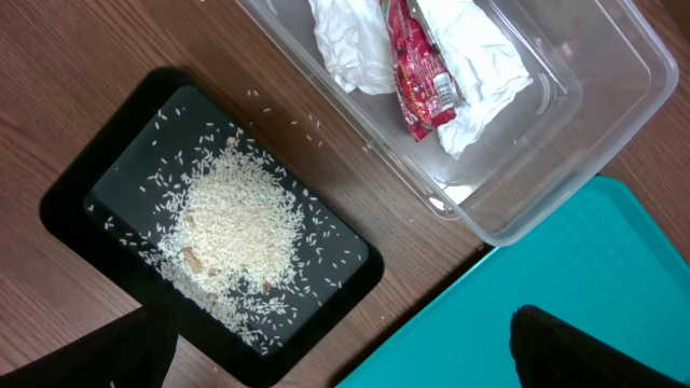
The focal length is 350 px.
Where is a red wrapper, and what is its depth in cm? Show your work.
Location: (427, 96)
Edges: (395, 71), (442, 62)
Size in the image = √((442 − 395)² + (71 − 62)²) = 48 px
Actual size ≈ 4.2 cm
Distance from the camera = focal length × actual size / size in the image = 350 × 4.2 / 48 = 30.6 cm
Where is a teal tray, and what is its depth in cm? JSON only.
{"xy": [597, 268], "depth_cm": 38.3}
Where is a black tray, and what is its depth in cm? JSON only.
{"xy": [94, 194], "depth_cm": 34.0}
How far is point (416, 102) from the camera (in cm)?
31.8
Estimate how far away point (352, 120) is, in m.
0.346
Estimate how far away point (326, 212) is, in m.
0.354
